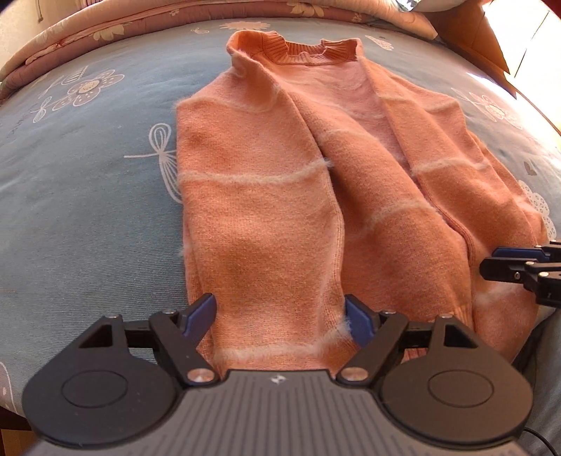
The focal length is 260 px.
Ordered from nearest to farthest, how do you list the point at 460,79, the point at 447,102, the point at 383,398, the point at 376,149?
the point at 383,398
the point at 376,149
the point at 447,102
the point at 460,79

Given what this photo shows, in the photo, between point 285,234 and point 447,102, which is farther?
point 447,102

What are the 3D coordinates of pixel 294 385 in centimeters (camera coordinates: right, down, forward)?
(0.4, 3.6, 5.6)

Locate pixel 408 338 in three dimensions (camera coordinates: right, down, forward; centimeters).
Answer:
(4.9, 3.8, 8.5)

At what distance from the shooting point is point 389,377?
2.19 inches

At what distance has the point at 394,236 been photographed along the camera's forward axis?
167 millimetres

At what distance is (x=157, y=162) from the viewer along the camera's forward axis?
0.800 ft

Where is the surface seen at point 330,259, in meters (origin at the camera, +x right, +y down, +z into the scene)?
(0.036, 0.015, 0.174)

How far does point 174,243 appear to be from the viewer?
0.645 ft

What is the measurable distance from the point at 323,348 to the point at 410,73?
0.570 m

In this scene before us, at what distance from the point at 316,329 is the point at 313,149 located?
148 mm

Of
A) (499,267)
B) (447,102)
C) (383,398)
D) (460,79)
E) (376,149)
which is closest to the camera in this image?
(383,398)

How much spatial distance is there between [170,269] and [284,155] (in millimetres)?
139

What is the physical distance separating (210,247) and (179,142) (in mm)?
117

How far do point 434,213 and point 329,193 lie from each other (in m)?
0.084

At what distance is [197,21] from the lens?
0.649 m

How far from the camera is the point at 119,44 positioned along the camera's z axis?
569mm

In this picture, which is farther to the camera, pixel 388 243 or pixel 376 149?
pixel 376 149

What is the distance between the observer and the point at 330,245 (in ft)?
0.601

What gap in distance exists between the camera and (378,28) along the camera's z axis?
2.349 ft

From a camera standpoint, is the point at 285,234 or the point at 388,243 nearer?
the point at 388,243

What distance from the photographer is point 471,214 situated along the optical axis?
19.1 centimetres

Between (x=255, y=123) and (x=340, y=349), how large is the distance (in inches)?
9.05
